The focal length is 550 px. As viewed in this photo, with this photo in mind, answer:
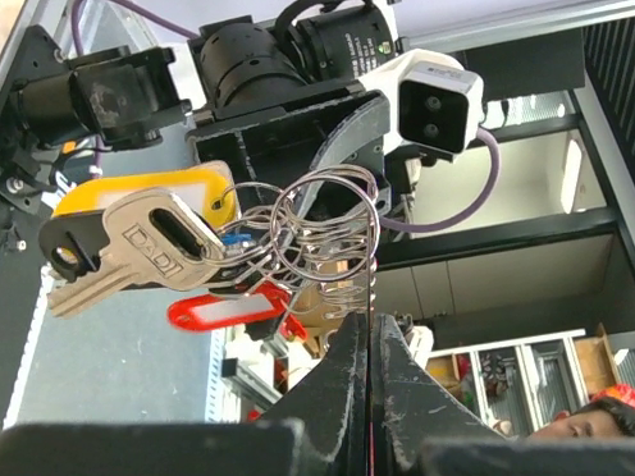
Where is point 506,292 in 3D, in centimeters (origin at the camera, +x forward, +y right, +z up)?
(420.7, 148.0, -42.6)

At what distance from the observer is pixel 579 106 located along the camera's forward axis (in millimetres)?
4176

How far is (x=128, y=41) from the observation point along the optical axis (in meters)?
0.779

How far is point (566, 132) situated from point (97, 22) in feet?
13.654

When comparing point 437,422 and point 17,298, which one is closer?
point 437,422

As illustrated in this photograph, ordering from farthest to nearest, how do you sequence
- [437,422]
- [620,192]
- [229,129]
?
1. [620,192]
2. [229,129]
3. [437,422]

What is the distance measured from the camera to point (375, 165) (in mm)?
311

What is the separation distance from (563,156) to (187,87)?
13.949 feet

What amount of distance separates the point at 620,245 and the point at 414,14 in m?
3.781

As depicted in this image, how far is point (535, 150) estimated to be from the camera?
4.290 meters

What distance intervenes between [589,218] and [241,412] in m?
4.385

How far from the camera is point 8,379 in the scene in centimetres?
47.2

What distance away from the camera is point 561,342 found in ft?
11.862

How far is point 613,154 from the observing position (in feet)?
13.229

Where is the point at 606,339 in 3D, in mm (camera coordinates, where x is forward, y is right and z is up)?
(3594, 1970, -695)

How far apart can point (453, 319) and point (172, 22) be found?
3802 mm

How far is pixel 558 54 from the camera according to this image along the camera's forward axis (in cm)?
93.6

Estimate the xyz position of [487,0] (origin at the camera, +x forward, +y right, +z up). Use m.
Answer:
(0.797, 0.252, 0.352)

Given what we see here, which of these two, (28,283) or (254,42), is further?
(28,283)

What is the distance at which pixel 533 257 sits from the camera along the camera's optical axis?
13.402 ft

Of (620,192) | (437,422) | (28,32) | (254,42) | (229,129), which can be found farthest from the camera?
(620,192)

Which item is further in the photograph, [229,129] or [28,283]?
[28,283]

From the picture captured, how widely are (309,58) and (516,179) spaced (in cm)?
423.2
